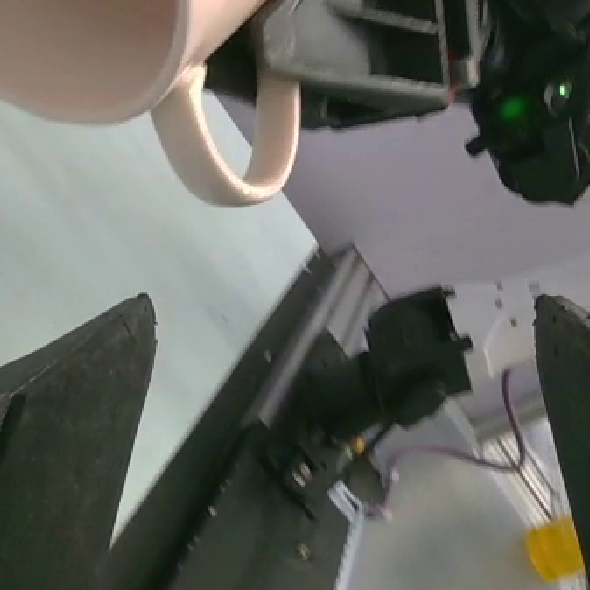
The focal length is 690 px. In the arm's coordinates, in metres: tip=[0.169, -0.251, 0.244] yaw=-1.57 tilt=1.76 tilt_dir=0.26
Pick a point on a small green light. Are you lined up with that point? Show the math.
Small green light: pixel (510, 107)
Spot straight below the gripper: left of the picture
Error right in the picture ≈ 0.080 m
Error up in the picture ≈ 0.204 m
Picture right, in the arm's axes = (cos(yaw), sin(yaw)) = (cos(-1.57), sin(-1.57)) = (0.001, -1.000)
Picture up, in the arm's axes = (-sin(yaw), cos(yaw)) = (1.000, 0.001)
Move = error right × picture right + error up × picture up = 0.080 × (0.001, -1.000) + 0.204 × (1.000, 0.001) = (0.204, -0.080) m
Goal = tip + move = (0.169, -0.251) + (0.204, -0.080) = (0.373, -0.331) m
Distance to move = √(0.204² + (-0.080)²) = 0.219 m
Lined up (within 0.02 m)? 0.219 ≥ 0.02, so no
